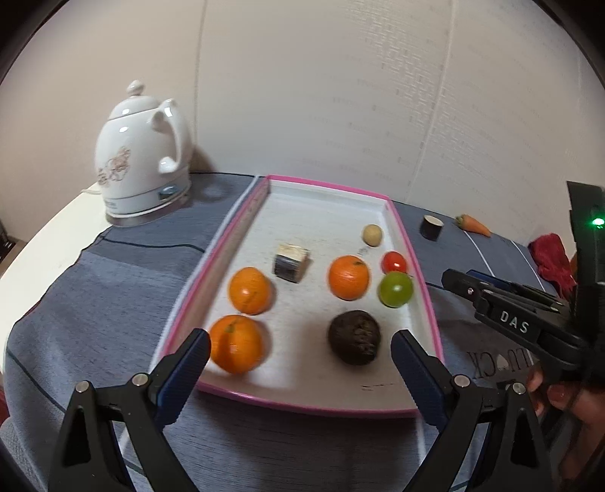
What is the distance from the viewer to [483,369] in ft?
0.513

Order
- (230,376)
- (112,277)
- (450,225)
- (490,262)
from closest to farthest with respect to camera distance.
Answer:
(230,376) → (112,277) → (490,262) → (450,225)

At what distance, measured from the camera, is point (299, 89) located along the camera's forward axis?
28.0 cm

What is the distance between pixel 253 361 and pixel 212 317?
0.061m

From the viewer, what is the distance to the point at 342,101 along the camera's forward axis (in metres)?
0.287

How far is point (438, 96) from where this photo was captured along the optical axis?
24.8 centimetres

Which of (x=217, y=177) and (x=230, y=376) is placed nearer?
(x=230, y=376)

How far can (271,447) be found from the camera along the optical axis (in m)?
0.109

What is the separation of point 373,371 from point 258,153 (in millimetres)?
359

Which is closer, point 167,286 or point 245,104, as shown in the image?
point 167,286

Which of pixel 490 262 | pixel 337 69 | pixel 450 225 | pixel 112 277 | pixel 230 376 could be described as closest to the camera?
pixel 230 376

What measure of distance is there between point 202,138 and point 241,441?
427 mm

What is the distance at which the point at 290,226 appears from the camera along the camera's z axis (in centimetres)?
28.3

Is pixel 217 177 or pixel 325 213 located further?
pixel 217 177

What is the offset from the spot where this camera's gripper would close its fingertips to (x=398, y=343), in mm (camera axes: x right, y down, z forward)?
(47, 3, -32)

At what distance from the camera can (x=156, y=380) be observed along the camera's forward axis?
0.209ft

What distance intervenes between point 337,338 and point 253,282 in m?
0.074

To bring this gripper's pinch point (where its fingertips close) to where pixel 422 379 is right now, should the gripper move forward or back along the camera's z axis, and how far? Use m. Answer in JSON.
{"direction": "back", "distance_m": 0.059}

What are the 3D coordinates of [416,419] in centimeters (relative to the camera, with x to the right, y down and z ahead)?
(8.5, 11.4, 12.7)

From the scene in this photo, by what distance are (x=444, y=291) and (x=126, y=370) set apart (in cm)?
32.0

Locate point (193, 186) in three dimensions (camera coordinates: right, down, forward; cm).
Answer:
(-18.0, -13.0, 34.5)

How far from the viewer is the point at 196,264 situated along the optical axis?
21.1cm

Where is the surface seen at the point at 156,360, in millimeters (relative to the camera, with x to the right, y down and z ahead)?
(-108, 72, 138)

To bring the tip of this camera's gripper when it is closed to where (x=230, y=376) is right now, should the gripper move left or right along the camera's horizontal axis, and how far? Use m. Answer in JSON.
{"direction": "left", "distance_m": 0.048}

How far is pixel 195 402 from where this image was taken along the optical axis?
123mm

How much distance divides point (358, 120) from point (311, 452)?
402 mm

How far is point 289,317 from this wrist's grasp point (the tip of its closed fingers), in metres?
0.056
